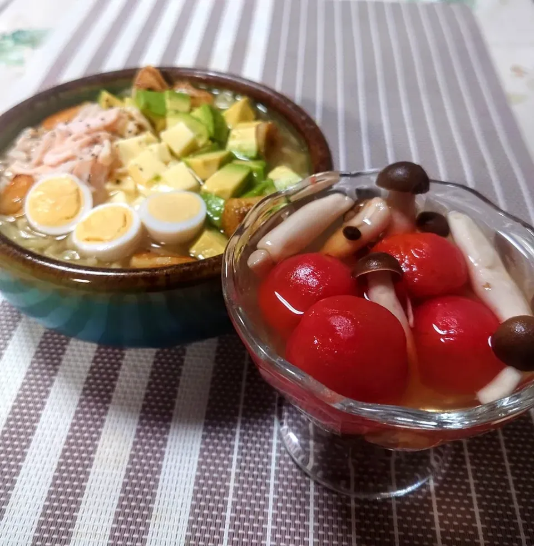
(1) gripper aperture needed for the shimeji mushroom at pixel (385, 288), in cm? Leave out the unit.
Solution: 1
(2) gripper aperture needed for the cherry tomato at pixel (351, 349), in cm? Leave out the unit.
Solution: 3
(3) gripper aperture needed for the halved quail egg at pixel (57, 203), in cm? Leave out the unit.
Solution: 2
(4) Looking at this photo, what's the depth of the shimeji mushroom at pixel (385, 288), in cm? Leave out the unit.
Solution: 20
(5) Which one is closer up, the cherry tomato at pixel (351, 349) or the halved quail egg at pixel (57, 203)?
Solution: cherry tomato
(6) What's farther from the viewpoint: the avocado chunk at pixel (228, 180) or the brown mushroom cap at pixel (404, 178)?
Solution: avocado chunk
